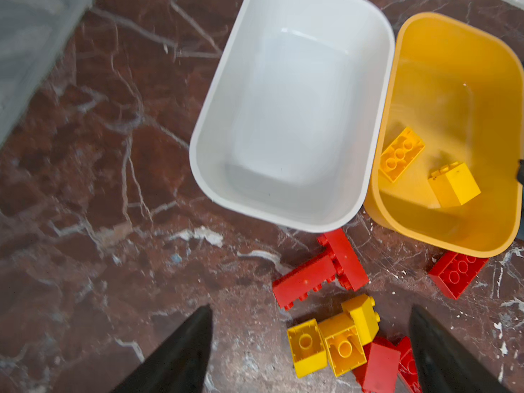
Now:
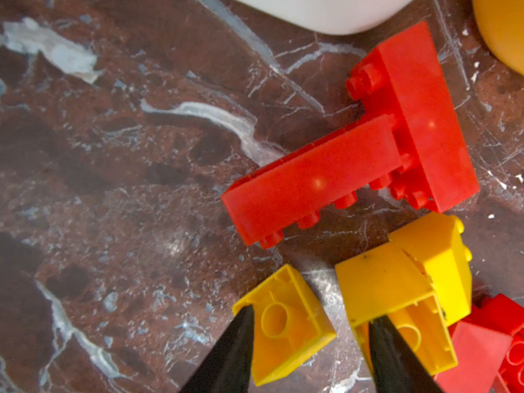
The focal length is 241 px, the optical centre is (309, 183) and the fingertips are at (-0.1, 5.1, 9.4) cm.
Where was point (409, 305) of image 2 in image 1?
[345, 333]
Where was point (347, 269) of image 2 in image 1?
[322, 322]
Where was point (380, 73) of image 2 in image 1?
[325, 239]
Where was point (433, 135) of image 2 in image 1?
[346, 260]
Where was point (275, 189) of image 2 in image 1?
[290, 285]
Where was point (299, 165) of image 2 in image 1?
[298, 275]
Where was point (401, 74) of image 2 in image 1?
[332, 240]
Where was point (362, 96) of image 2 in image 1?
[322, 243]
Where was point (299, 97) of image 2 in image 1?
[298, 244]
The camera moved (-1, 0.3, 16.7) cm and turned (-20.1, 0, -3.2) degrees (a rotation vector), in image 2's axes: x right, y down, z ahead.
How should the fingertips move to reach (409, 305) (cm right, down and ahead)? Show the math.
In image 1: (345, 333)
Lens distortion: small
With the camera's turn undone = (345, 333) rotated by (20.1, 0, 3.2) degrees = (335, 235)
Parallax in x = 335 - 409 = -74 px
Pixels from centre = 335 - 309 = 26 px
Depth = (focal length * move right - pixels from centre * move ahead) / parallax = (241 * (-1) - 26 * 16.7) / (-74) = (-241 - 434.2) / (-74) = -675.2 / (-74) = 9.1 cm
Right of the camera: about 3.8 cm
Down from the camera: about 4.3 cm
Offset = (right, down, depth) - fingertips = (3.8, 4.3, 9.1) - (-0.1, 5.1, 9.4) = (3.9, -0.8, -0.3) cm
Between the fingers? maybe
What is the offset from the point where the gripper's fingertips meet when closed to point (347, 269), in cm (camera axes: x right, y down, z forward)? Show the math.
In image 1: (322, 322)
Lens distortion: small, but non-square pixels can throw off triangulation
Depth by eye: about 11.4 cm
Right of the camera: about 1.8 cm
Down from the camera: about 3.8 cm
Offset = (right, down, depth) - fingertips = (1.8, 3.8, 11.4) - (-0.1, 5.1, 9.4) = (1.9, -1.3, 2.0) cm
Between the fingers? no
